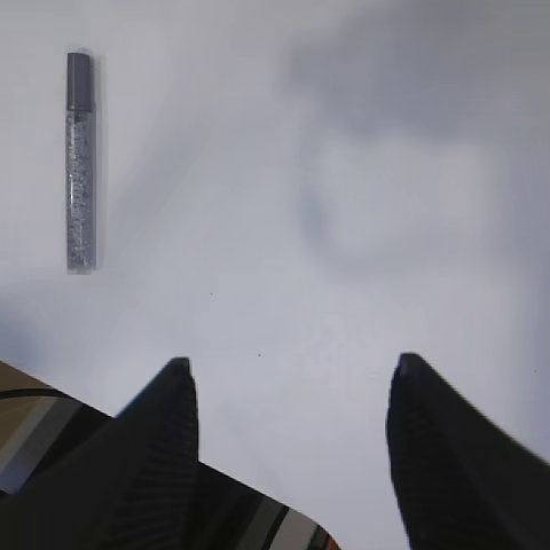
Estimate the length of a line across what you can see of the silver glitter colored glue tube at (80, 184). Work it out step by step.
True span ≈ 13.1 cm
Edges: (80, 53), (80, 273)
Span in pixels = 273 − 53 = 220 px
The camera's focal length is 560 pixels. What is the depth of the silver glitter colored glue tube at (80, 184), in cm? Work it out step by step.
Depth = focal length × true span / span in pixels = 560 × 13.1 / 220 = 33.3 cm
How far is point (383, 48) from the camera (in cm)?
30.9
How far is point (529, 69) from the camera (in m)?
0.297
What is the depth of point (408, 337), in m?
0.327
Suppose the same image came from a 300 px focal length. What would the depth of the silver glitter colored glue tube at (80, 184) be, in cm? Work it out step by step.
Depth = focal length × true span / span in pixels = 300 × 13.1 / 220 = 17.9 cm
